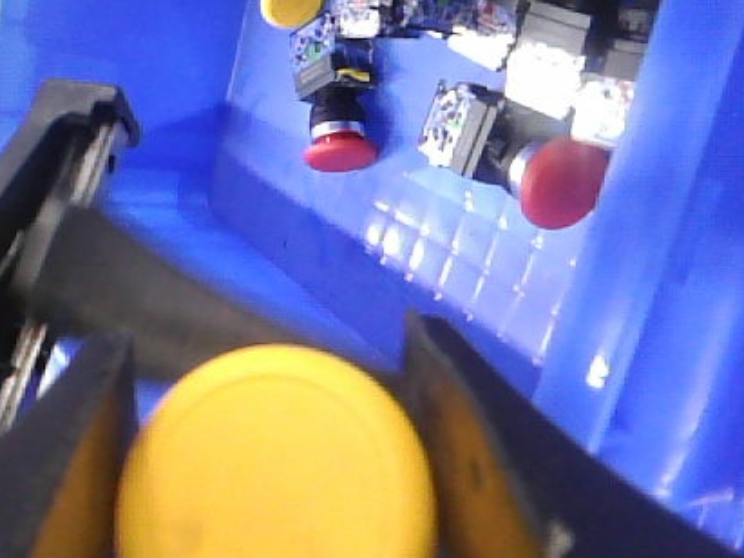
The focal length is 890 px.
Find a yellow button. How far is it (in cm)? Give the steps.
Location: (276, 484)
Opposite edges: (125, 474), (429, 474)
Apparent span = 429 - 125 = 304 px
Real span ≈ 3.4 cm
Depth = focal length · real span / apparent span = 890 · 3.4 / 304 = 10.0 cm
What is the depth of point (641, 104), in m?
0.154
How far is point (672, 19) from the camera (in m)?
0.151
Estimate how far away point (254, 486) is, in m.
0.100
